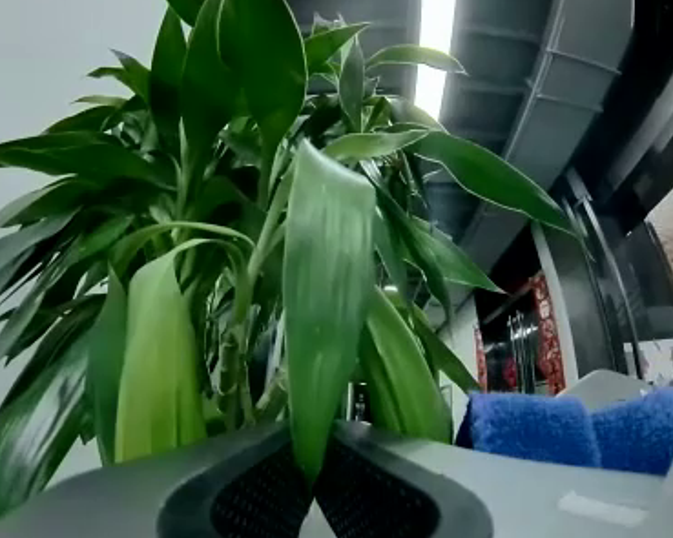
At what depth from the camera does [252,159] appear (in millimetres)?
280

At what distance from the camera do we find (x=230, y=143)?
265 millimetres

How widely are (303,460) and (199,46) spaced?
0.863 ft

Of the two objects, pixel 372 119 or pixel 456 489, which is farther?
pixel 372 119

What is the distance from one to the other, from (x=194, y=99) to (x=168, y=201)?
0.101 metres

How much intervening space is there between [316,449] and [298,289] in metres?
0.055

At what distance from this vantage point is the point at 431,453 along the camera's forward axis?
7.0cm

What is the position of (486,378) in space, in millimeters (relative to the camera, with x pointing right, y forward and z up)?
(2226, 3654, -1571)

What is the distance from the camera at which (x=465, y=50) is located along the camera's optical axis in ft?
5.215

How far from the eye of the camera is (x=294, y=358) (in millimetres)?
84

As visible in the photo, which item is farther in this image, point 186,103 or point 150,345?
point 186,103

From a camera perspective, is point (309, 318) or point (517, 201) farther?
point (517, 201)

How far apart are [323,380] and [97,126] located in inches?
16.65

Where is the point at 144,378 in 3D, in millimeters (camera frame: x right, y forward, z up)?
(-71, 84, -40)

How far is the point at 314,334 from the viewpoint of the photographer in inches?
3.42

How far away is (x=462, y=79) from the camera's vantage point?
5.834ft

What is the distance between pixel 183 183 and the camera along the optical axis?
0.242 meters

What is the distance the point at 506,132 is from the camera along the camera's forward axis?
210.9cm

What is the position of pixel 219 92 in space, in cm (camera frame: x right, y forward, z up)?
(-9.8, 20.8, 15.7)

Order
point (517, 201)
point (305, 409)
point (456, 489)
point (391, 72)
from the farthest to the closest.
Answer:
point (391, 72), point (517, 201), point (305, 409), point (456, 489)

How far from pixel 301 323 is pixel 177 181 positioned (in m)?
0.241

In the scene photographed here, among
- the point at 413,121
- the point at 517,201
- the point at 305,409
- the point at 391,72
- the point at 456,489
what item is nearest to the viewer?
the point at 456,489

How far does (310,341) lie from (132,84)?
13.16 inches
